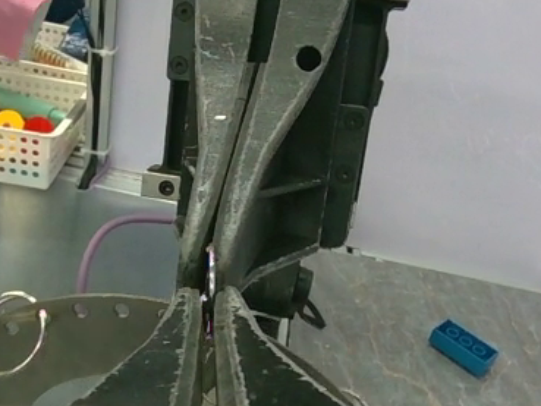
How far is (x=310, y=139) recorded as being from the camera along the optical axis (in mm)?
214

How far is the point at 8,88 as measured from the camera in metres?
0.915

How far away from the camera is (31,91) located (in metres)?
0.918

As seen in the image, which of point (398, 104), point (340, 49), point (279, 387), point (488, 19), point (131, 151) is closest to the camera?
point (279, 387)

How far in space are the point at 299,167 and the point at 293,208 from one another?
14 millimetres

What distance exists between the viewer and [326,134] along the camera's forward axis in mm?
214

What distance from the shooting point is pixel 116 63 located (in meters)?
0.810

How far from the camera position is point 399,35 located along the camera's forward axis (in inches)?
30.58

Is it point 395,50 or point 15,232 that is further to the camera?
point 395,50

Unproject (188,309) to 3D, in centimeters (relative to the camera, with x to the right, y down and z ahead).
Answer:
(-1.6, 2.1, 12.3)

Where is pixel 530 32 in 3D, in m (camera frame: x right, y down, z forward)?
(0.296, -0.195, 0.763)

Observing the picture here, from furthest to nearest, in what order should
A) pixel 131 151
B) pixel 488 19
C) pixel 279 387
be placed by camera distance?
pixel 131 151 → pixel 488 19 → pixel 279 387

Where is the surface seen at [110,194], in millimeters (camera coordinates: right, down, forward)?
(-216, -12, 839)

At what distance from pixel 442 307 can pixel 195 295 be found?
2.219ft

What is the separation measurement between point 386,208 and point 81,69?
508mm

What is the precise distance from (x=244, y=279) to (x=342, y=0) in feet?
0.294

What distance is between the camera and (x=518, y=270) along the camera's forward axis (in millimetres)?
921

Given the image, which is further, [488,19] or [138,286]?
[488,19]

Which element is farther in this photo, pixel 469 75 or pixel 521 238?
pixel 521 238

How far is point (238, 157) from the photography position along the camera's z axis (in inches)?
6.68

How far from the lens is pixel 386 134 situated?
84.0 cm

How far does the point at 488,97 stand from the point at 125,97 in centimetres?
45.9

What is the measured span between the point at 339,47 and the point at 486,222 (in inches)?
29.08
